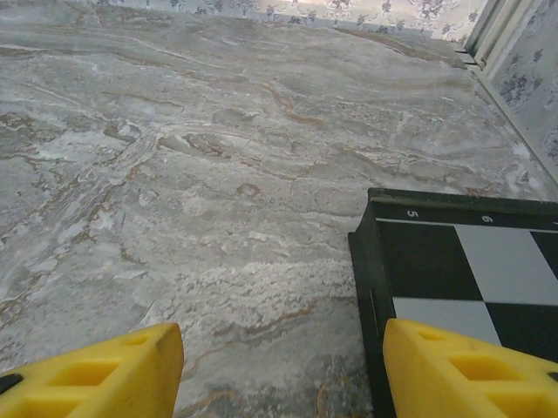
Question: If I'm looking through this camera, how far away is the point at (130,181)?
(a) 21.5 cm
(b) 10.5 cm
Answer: (a) 21.5 cm

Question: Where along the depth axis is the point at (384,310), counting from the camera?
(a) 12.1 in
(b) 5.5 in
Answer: (b) 5.5 in

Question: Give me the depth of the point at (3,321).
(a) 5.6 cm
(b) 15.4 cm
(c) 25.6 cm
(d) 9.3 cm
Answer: (b) 15.4 cm

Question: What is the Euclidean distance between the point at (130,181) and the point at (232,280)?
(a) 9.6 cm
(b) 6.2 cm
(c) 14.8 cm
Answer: (a) 9.6 cm

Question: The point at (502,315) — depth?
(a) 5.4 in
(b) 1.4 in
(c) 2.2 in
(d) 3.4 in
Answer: (a) 5.4 in

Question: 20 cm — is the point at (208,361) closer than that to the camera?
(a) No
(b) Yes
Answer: (b) Yes

